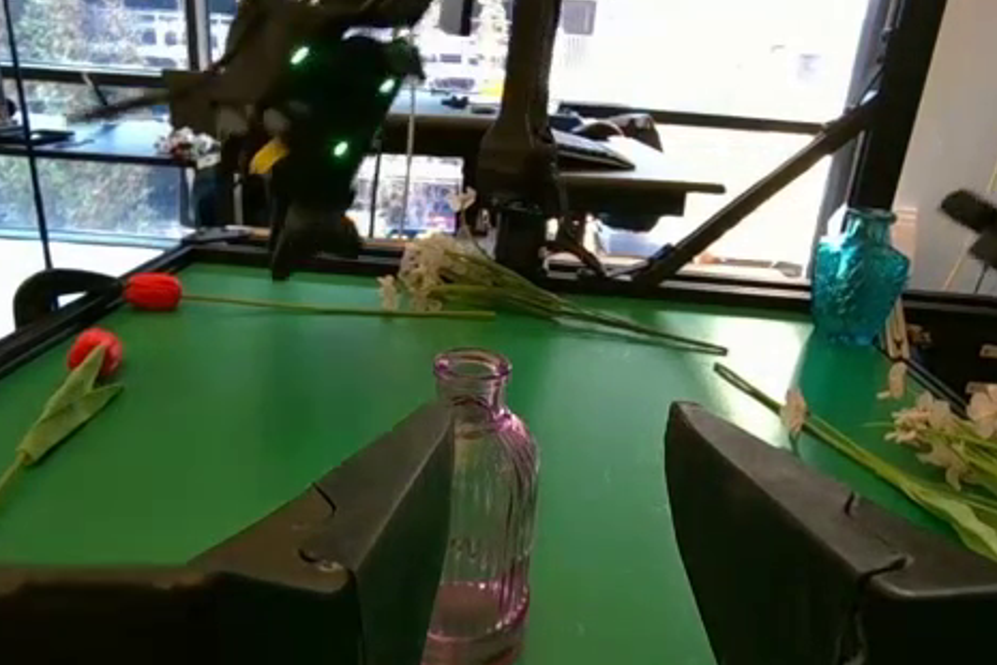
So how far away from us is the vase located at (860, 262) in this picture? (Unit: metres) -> 0.675 m
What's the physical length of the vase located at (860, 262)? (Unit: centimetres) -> 13.6 cm
